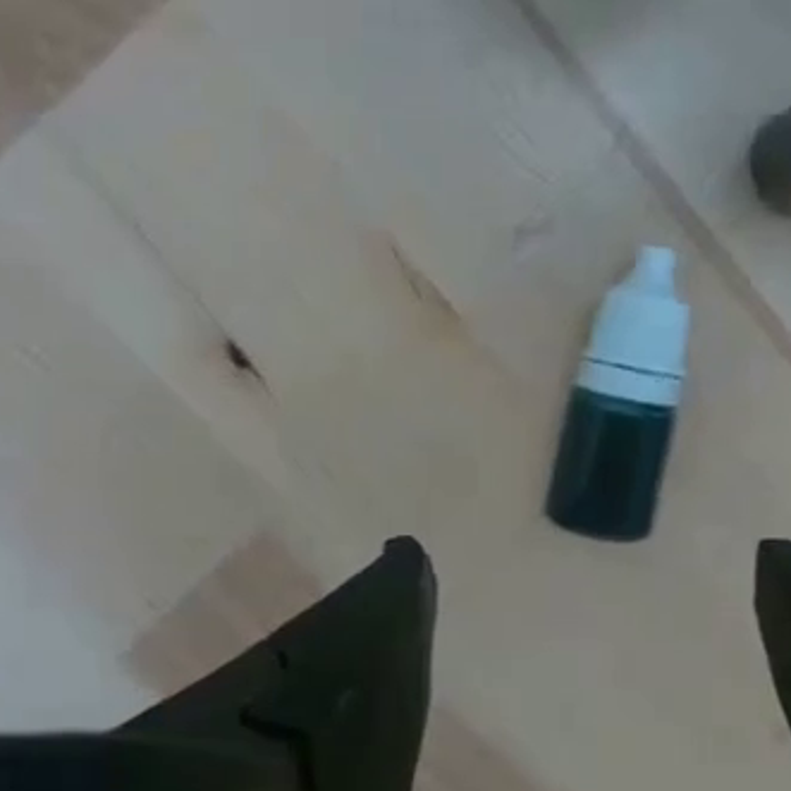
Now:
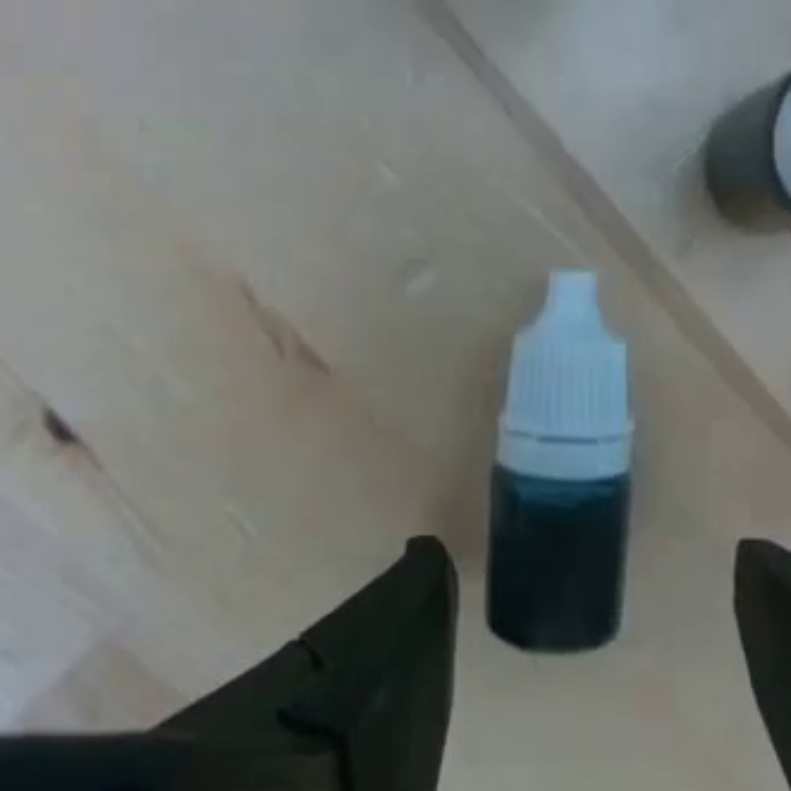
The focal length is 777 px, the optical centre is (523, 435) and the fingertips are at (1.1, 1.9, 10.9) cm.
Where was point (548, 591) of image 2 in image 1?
[600, 489]
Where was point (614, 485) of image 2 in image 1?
[667, 411]
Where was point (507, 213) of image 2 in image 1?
[600, 196]
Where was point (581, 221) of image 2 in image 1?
[654, 203]
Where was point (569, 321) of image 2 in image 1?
[649, 285]
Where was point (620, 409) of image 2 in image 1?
[680, 355]
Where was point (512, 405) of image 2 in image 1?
[595, 342]
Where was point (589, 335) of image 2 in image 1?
[663, 296]
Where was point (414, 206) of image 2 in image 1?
[529, 189]
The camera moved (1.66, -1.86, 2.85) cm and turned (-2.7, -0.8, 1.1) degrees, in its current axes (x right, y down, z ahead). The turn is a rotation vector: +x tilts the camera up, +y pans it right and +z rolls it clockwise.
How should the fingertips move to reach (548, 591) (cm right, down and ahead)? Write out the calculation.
In image 1: (600, 489)
Lens distortion: small
With the camera's turn undone = (600, 489) rotated by (2.7, 0.8, -1.1) degrees = (611, 451)
Shift in y = 451 - 591 = -140 px
Pixels from centre = 451 - 435 = 16 px
Depth = (focal length × move down - pixels from centre × move ahead) / shift = (777 × (-1.86) - 16 × 2.85) / (-140) = (-1445.22 - 45.6) / (-140) = -1490.82 / (-140) = 10.6 cm
Right of the camera = (x - centre x) × depth / focal length = (548 - 523) × 10.6 / 777 = 0.3 cm
Down from the camera = (y - centre y) × depth / focal length = (591 - 435) × 10.6 / 777 = 2.1 cm
From the fingertips = (right, down, depth) - fingertips = (0.3, 2.1, 10.6) - (1.1, 1.9, 10.9) = (-0.8, 0.2, -0.3) cm
Between the fingers? yes
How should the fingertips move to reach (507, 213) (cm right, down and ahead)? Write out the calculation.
In image 1: (600, 196)
Lens distortion: small
With the camera's turn undone = (600, 196) rotated by (2.7, 0.8, -1.1) degrees = (607, 153)
Shift in x = 607 - 507 = 100 px
Pixels from centre = 607 - 523 = 84 px
Depth = (focal length × move right - pixels from centre × move ahead) / shift = (777 × 1.66 - 84 × 2.85) / 100 = (1289.82 - 239.4) / 100 = 1050.42 / 100 = 10.5 cm
Right of the camera = (x - centre x) × depth / focal length = (507 - 523) × 10.5 / 777 = -0.2 cm
Down from the camera = (y - centre y) × depth / focal length = (213 - 435) × 10.5 / 777 = -3.0 cm
From the fingertips = (right, down, depth) - fingertips = (-0.2, -3.0, 10.5) - (1.1, 1.9, 10.9) = (-1.3, -4.9, -0.4) cm
Between the fingers? no
